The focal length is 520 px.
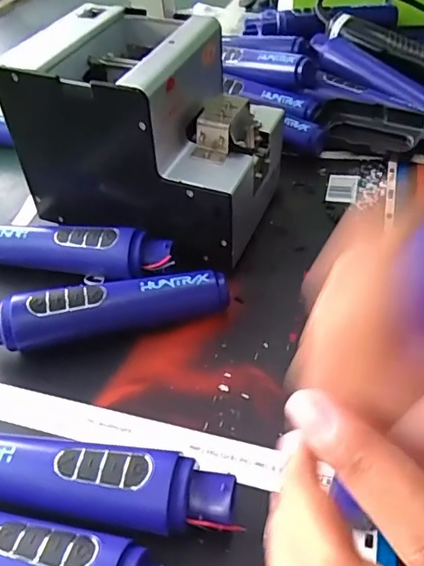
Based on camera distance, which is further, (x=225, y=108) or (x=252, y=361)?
(x=225, y=108)

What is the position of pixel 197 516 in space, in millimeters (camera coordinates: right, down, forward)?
(-7, 115, 256)

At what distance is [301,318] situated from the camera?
1.221 feet

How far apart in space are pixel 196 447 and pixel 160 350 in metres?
0.075

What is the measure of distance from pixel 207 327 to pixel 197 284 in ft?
0.116

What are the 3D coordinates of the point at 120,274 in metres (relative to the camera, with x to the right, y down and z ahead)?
(-0.069, -0.006, 0.390)

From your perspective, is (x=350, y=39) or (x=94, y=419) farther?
(x=350, y=39)

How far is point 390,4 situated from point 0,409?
632mm

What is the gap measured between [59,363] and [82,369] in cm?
1.8

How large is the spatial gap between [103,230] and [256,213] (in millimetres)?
127

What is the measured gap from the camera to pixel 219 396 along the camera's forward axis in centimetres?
33.1

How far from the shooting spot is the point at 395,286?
0.136 metres

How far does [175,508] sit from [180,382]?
0.313 feet

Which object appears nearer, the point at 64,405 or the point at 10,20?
the point at 64,405

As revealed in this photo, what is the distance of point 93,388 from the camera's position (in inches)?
13.32

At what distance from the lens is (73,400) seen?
33.2 cm

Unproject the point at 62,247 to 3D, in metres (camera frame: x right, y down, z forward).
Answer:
(-0.114, -0.027, 0.389)

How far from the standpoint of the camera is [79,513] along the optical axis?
0.264 metres

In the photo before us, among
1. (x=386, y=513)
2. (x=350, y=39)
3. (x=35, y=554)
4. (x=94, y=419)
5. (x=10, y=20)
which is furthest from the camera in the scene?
(x=10, y=20)

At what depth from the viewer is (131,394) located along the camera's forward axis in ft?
1.093

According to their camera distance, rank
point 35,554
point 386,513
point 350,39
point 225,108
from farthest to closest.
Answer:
point 350,39, point 225,108, point 35,554, point 386,513

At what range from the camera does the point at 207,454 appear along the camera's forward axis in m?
0.304

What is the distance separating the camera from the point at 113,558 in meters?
0.238
